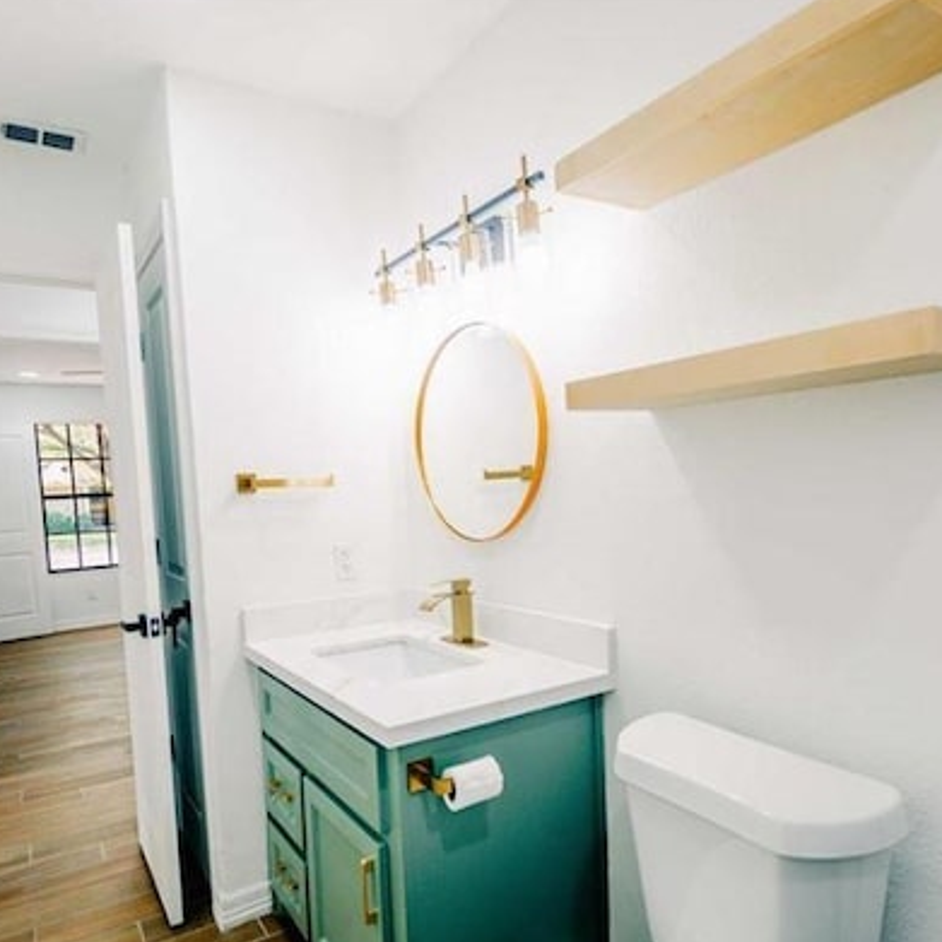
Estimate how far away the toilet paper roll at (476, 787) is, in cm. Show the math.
Edges: (441, 796), (504, 775)
Actual size ≈ 12.6 cm
Apparent size = sqrt((504 - 441)^2 + (796 - 775)^2) = 66 px
Focal length ≈ 700 px
Depth = focal length * actual size / apparent size = 700 * 12.6 / 66 = 133.6 cm
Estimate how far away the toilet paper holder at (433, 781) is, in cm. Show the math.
Edges: (406, 782), (455, 782)
Actual size ≈ 9.5 cm
Apparent size = 455 - 406 = 49 px
Depth = focal length * actual size / apparent size = 700 * 9.5 / 49 = 135.7 cm
